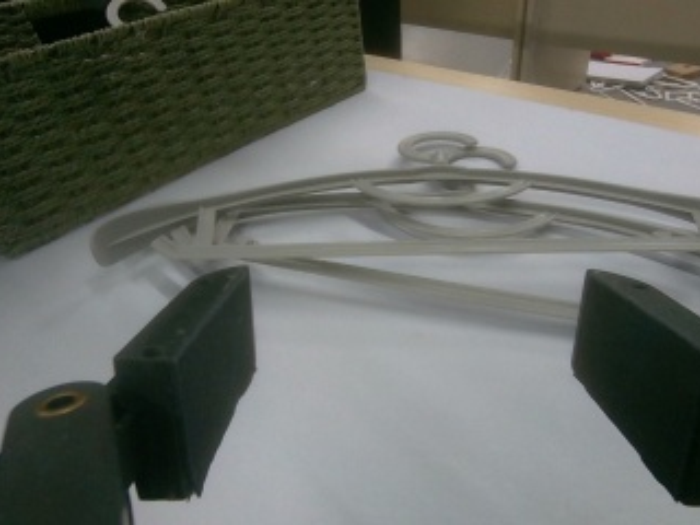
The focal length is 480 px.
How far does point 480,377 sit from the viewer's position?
0.22 meters

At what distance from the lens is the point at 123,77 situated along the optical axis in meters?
0.35

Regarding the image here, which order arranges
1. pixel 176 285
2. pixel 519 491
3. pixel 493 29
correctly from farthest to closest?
pixel 493 29 > pixel 176 285 > pixel 519 491

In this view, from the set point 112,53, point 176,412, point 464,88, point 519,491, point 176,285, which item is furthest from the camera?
point 464,88

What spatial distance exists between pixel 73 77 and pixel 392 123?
10.16 inches

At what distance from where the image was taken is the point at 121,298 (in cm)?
29.7

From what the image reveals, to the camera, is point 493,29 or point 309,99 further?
point 493,29

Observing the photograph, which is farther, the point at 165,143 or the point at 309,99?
the point at 309,99

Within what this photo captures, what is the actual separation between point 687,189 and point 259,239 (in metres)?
0.30

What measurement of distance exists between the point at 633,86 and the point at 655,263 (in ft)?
7.03

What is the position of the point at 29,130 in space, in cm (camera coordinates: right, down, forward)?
(-21.3, -8.8, 32.4)

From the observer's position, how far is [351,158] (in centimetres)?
40.4

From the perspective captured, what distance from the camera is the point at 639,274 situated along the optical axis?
26.1 cm

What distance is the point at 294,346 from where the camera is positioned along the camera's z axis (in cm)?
25.1

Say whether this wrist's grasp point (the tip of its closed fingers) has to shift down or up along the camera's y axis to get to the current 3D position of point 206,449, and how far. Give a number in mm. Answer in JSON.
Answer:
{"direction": "down", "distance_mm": 23}

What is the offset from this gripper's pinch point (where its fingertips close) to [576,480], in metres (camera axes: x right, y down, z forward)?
(0.074, 0.078, 0.068)

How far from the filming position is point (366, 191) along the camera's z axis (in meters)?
0.34

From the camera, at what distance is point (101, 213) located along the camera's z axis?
0.37 meters

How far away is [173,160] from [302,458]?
0.942 ft

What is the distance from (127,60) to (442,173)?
9.49 inches

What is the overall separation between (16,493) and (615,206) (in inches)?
13.45

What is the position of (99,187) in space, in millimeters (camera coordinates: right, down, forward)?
(-188, -57, 365)

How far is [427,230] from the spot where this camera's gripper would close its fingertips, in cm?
19.8

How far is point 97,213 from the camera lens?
0.37m

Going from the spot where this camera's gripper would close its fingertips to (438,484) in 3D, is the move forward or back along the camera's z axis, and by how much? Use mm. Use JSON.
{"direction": "forward", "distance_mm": 75}

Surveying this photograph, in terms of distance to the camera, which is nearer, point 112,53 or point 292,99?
point 112,53

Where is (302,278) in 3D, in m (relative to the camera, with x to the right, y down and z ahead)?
(-0.028, 0.010, 0.292)
